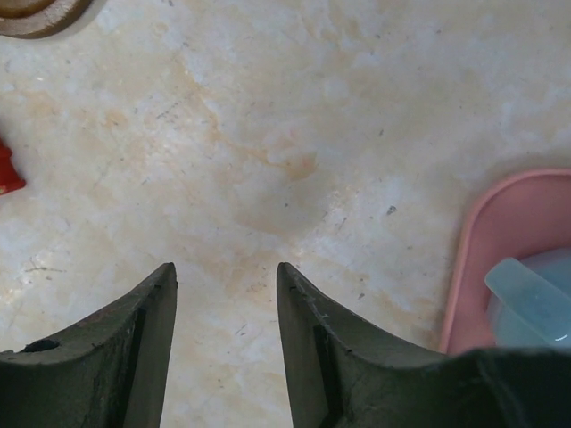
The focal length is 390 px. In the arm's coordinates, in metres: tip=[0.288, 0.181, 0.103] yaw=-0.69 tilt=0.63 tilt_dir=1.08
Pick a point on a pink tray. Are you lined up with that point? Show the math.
Pink tray: pixel (544, 209)
Spot straight below the gripper: (249, 214)
Offset right in the image ≈ 0.160 m
Offset up in the image ≈ 0.010 m
Image right, in the arm's axes = (cos(yaw), sin(yaw)) = (cos(-0.69), sin(-0.69)) = (0.771, -0.637)
Image up, in the arm's axes = (-sin(yaw), cos(yaw)) = (0.637, 0.771)
Move = offset right × image right + offset up × image up = 0.160 × (0.771, -0.637) + 0.010 × (0.637, 0.771) = (0.130, -0.094) m
Target = tip + move = (0.288, 0.181) + (0.130, -0.094) = (0.418, 0.087) m
Length of the move = √(0.130² + (-0.094)²) = 0.160 m
Lined up (within 0.02 m)? 0.160 ≥ 0.02, so no
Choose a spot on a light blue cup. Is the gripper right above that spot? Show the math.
Light blue cup: pixel (552, 299)
Spot straight below the gripper: (249, 214)
Offset right in the image ≈ 0.110 m
Offset up in the image ≈ 0.000 m
Image right, in the arm's axes = (cos(yaw), sin(yaw)) = (cos(-0.69), sin(-0.69)) = (0.771, -0.637)
Image up, in the arm's axes = (-sin(yaw), cos(yaw)) = (0.637, 0.771)
Move = offset right × image right + offset up × image up = 0.110 × (0.771, -0.637) + 0.000 × (0.637, 0.771) = (0.085, -0.070) m
Target = tip + move = (0.288, 0.181) + (0.085, -0.070) = (0.373, 0.111) m
Length of the move = √(0.085² + (-0.070)²) = 0.110 m
Lined up (within 0.02 m)? 0.110 ≥ 0.02, so no
